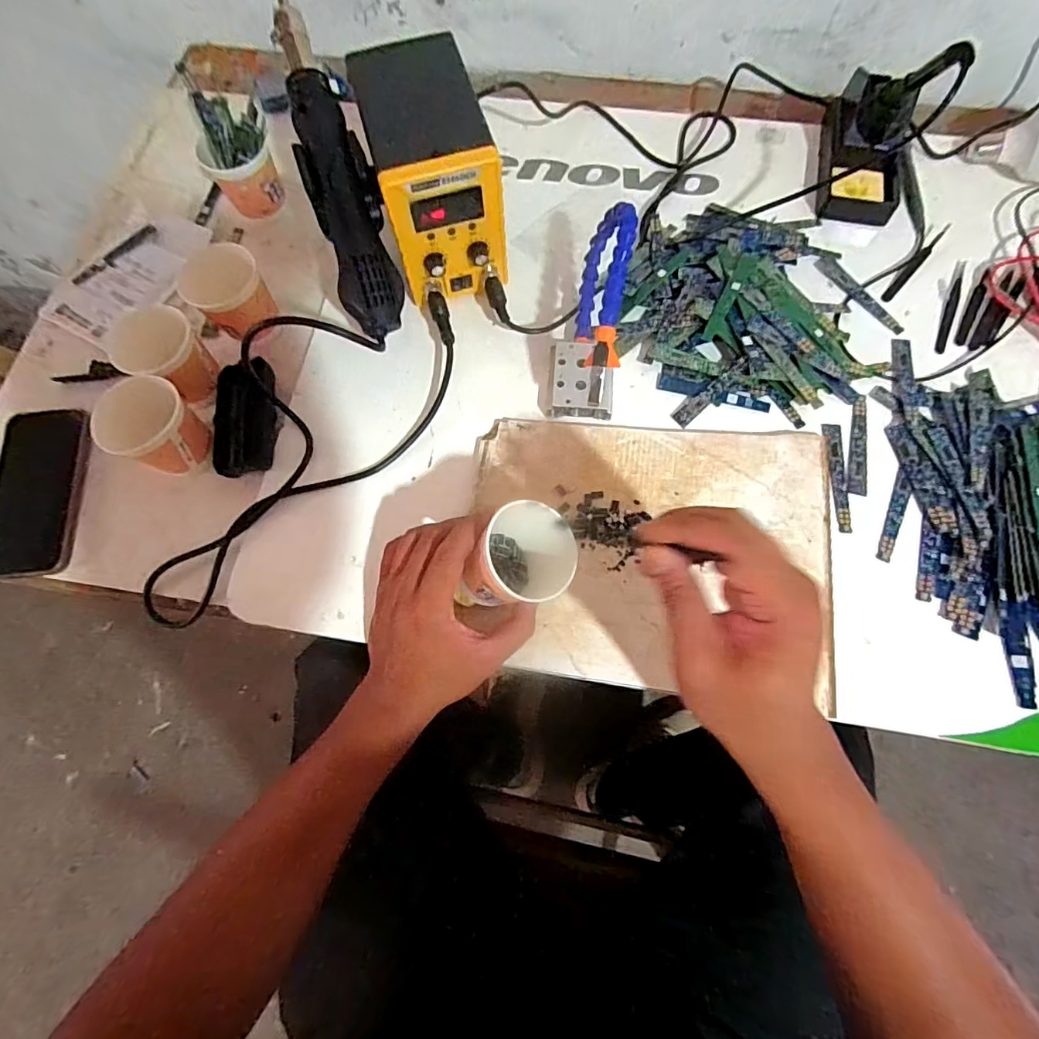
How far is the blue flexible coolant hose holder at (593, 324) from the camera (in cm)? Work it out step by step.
Edges: (610, 208), (580, 417)
Actual span ≈ 18.1 cm
Span in pixels = sqrt((610 - 580)^2 + (417 - 208)^2) = 211 px
Focal length ≈ 520 px
Depth = focal length * actual span / span in pixels = 520 * 18.1 / 211 = 44.6 cm
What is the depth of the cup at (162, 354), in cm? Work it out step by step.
Edges: (108, 332), (216, 383)
Actual span ≈ 10.8 cm
Span in pixels = sqrt((216 - 108)^2 + (383 - 332)^2) = 119 px
Depth = focal length * actual span / span in pixels = 520 * 10.8 / 119 = 47.2 cm
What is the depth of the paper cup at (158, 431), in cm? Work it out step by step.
Edges: (90, 432), (210, 432)
Actual span ≈ 10.3 cm
Span in pixels = 210 - 90 = 120 px
Depth = focal length * actual span / span in pixels = 520 * 10.3 / 120 = 44.6 cm
